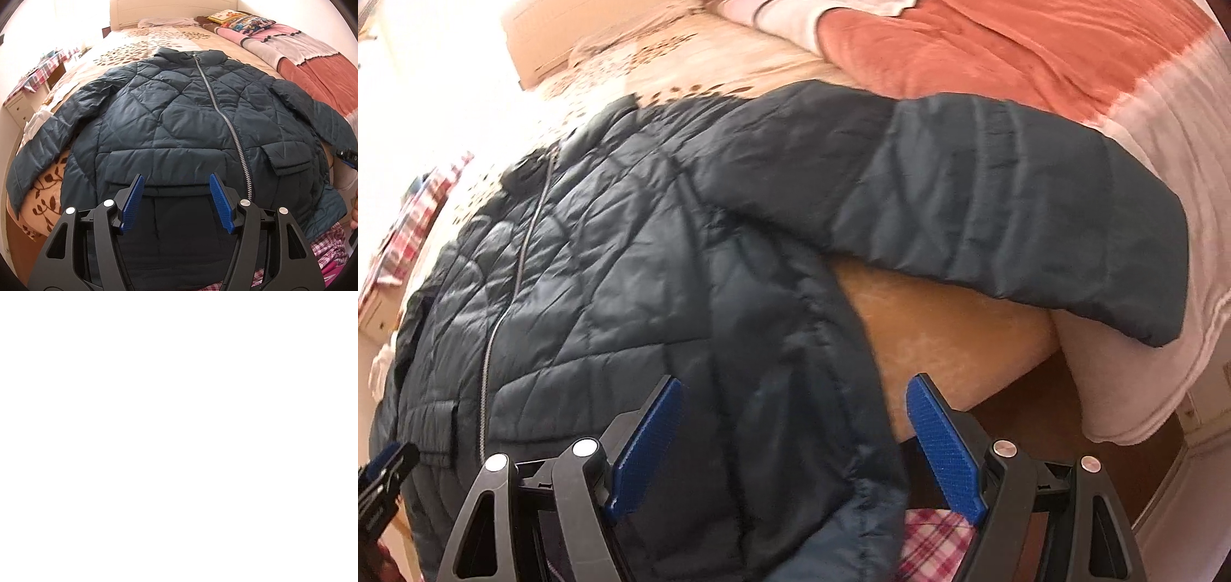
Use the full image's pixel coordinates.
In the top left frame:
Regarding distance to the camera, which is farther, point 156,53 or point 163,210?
point 156,53

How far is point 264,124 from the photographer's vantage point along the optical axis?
209mm

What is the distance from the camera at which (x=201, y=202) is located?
5.91 inches

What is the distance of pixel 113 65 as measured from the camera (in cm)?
42.2

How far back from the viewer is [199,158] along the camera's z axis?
0.537 feet

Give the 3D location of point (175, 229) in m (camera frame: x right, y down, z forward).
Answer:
(-0.003, 0.098, 0.141)

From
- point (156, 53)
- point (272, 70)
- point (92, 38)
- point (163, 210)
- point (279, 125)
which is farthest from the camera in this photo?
point (92, 38)

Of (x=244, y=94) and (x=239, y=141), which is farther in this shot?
(x=244, y=94)

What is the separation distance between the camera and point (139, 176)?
11.2 centimetres

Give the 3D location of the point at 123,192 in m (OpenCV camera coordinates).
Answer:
(-0.039, 0.033, 0.088)

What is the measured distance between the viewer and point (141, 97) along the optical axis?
0.792 ft

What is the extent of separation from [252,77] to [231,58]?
0.230 metres

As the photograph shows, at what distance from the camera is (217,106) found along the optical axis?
0.870ft

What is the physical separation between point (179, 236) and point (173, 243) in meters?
0.012

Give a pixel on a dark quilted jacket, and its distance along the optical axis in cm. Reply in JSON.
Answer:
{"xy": [170, 124], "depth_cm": 19.7}

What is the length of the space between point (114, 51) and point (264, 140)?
0.767 m

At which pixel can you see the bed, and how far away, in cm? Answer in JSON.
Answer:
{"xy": [170, 39], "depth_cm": 63.2}

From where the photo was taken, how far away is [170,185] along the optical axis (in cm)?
14.9

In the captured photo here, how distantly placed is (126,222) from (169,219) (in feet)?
0.294
